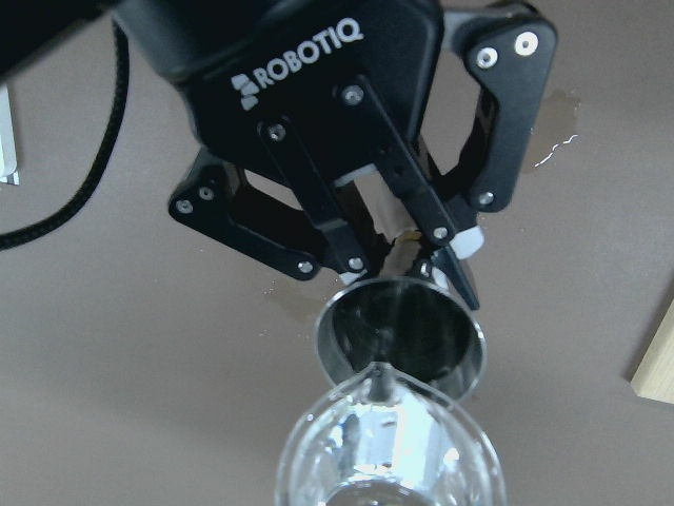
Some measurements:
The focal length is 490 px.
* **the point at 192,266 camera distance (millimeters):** 442
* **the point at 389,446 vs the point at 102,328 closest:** point at 389,446
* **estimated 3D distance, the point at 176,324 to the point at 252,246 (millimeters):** 304
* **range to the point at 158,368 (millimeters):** 499
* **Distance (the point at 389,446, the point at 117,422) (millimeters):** 500
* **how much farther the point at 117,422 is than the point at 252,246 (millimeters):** 340
